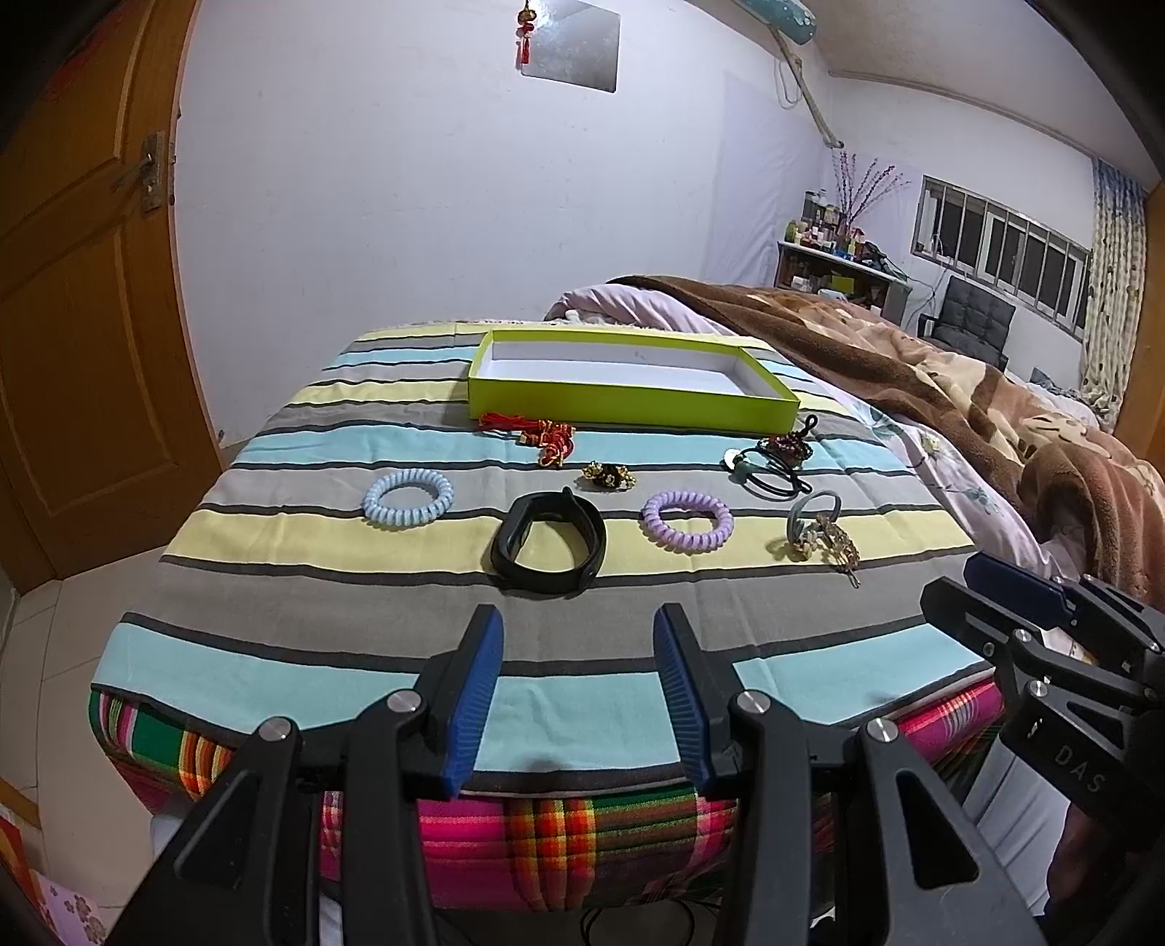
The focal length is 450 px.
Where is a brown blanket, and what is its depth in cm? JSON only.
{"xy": [879, 369], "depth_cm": 69.6}
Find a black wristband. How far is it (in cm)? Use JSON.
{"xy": [547, 507], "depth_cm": 25.0}
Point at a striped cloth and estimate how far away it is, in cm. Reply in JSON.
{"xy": [281, 605], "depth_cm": 18.1}
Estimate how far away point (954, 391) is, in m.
0.701
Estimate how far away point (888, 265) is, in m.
1.662
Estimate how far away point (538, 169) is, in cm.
118.5
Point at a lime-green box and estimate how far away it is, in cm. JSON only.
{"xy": [592, 392], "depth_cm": 33.1}
